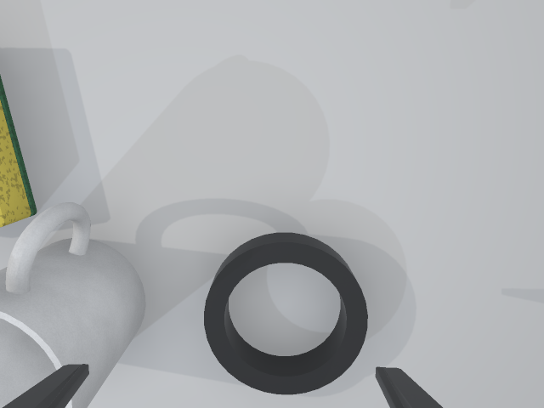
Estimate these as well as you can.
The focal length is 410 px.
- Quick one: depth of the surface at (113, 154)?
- 26.3cm
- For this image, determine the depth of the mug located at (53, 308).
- 19.0cm
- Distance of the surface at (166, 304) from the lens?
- 28.2cm
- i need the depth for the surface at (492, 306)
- 28.1cm
